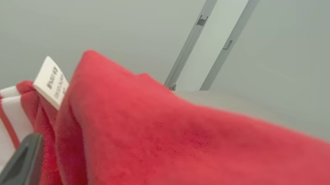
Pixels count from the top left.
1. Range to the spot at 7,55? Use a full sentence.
The scene depth at the spot at 7,55 is 637 mm.
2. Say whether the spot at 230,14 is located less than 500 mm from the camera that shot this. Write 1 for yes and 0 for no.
0
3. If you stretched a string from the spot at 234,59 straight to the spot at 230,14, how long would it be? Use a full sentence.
distance from the spot at 234,59 to the spot at 230,14 is roughly 159 mm
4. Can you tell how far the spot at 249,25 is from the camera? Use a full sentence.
The range from the camera to the spot at 249,25 is 1160 mm.
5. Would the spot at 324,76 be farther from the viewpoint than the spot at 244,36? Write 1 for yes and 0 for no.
0
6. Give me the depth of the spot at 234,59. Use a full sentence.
The camera sees the spot at 234,59 at a depth of 1192 mm.
